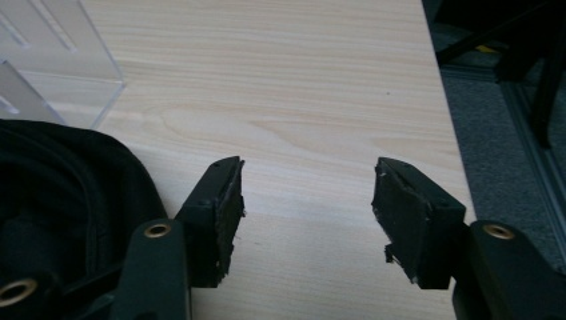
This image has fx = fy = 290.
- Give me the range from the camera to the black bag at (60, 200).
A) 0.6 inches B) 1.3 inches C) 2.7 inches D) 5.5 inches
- D)
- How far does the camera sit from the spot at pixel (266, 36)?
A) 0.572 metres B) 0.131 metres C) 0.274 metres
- C)
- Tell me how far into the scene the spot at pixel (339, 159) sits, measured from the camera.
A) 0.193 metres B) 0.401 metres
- A)
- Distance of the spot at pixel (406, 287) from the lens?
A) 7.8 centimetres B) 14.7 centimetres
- B)
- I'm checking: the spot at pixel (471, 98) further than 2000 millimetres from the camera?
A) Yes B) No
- B)
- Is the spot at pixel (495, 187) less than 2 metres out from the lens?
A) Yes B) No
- A)
